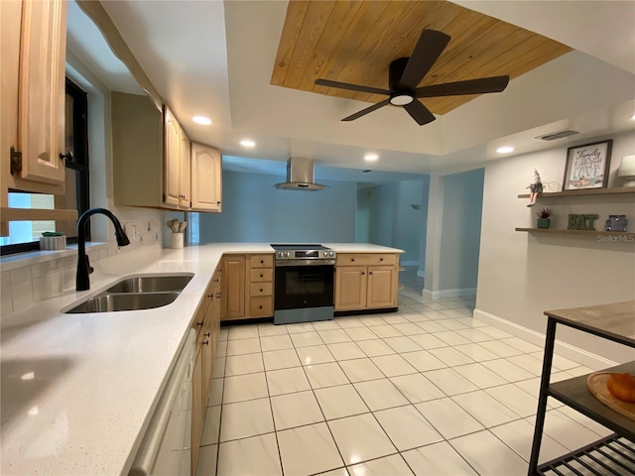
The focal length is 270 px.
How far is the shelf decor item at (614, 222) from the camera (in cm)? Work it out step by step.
Edge pixels: (605, 223), (628, 223)
Physical size ≈ 18.6 cm
Apparent size = 628 - 605 = 23 px
Depth = focal length × physical size / apparent size = 270 × 18.6 / 23 = 218.3 cm
